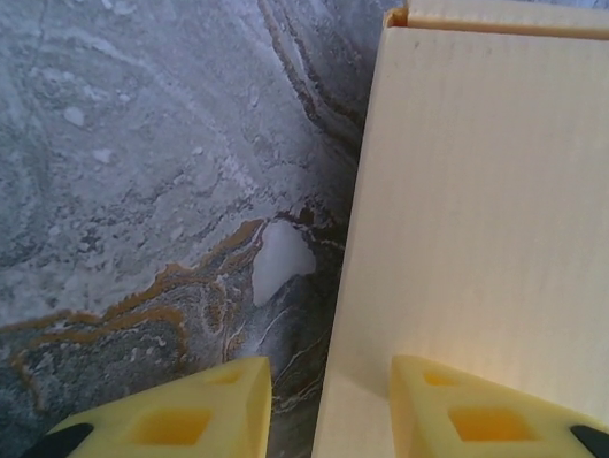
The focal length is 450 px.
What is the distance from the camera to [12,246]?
63mm

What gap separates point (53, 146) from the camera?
0.07 metres

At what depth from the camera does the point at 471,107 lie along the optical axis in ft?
0.28

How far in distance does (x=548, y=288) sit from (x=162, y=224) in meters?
0.07

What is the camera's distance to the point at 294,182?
10.5 centimetres

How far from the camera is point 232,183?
0.09m

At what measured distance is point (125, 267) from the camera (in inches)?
3.01

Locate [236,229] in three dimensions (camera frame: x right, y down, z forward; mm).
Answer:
(-14, 0, 94)

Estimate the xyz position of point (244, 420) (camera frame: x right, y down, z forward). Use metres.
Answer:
(-0.009, 0.029, 0.069)

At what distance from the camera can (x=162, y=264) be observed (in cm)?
8.2

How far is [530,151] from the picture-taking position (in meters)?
0.08

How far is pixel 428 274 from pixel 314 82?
51 millimetres

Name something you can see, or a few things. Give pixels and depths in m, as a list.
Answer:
- bare tabletop [89,107]: 0.067 m
- ribbed card [525,188]: 0.084 m

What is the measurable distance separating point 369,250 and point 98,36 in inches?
2.34

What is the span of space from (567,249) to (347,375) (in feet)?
0.16

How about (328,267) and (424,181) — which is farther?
(328,267)

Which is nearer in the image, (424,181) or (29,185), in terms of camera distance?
(29,185)
